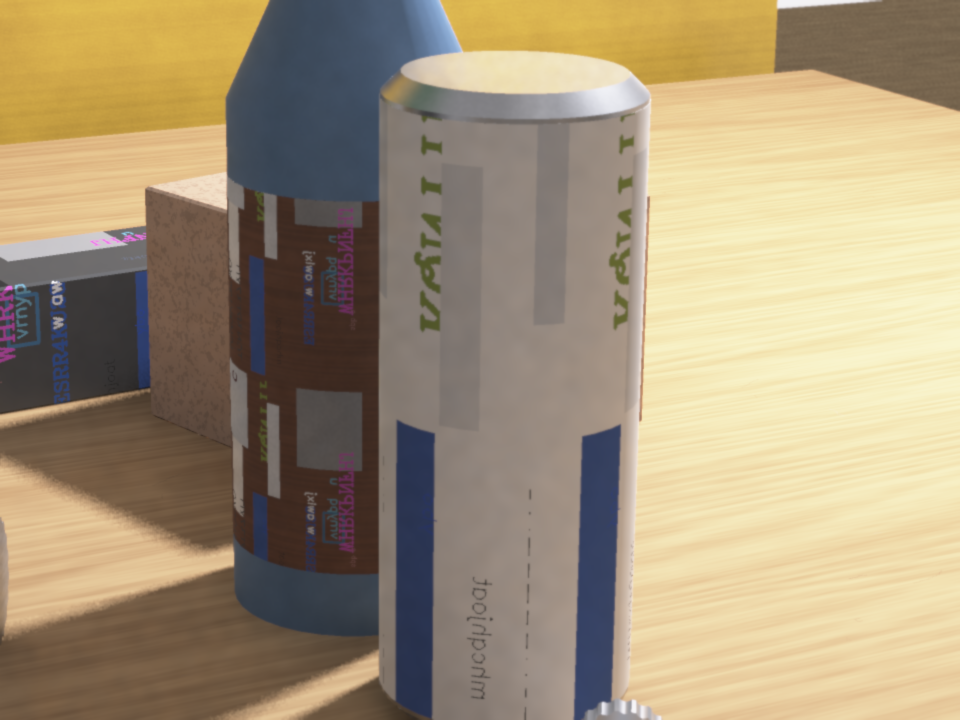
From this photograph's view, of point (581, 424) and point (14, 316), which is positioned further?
point (14, 316)

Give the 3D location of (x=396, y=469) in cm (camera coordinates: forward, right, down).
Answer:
(47.1, -1.7, 2.2)

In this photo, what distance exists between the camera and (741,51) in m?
1.235

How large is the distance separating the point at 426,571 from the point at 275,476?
65 millimetres

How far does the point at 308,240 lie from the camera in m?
0.502

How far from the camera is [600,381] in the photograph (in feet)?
1.505

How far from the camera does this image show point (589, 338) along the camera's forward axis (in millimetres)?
454

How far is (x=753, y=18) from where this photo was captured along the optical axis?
1.233 metres

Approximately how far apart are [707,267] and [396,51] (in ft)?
1.150

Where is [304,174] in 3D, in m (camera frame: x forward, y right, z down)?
(0.498, -0.037, -0.039)

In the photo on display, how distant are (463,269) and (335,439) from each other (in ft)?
0.265

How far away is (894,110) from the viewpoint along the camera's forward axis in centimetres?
110.2

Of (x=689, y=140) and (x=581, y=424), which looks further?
(x=689, y=140)

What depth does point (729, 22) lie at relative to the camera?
1227 mm

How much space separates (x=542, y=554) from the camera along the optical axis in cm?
46.4

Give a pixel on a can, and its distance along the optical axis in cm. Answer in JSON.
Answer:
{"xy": [509, 382], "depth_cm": 45.2}

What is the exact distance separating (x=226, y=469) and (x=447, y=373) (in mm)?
188

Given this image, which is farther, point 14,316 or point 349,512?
point 14,316
